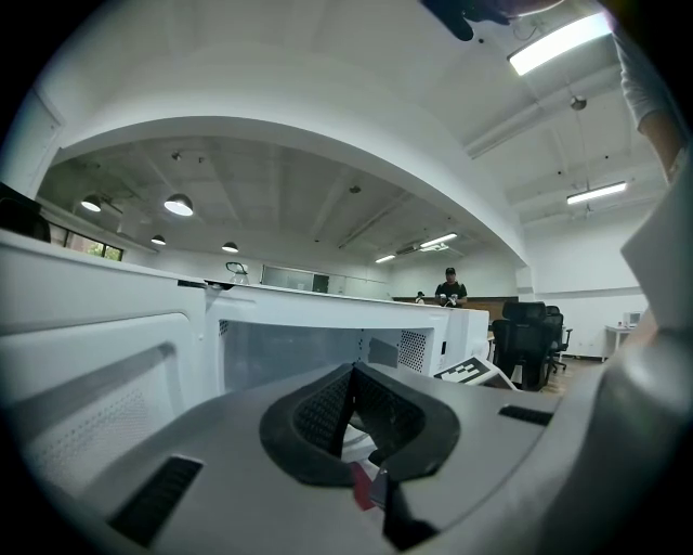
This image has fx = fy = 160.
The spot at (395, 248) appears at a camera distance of 17.7 ft.
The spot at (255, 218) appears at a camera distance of 13.7 ft.
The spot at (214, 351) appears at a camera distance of 0.4 ft.
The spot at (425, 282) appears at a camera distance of 17.0 ft.
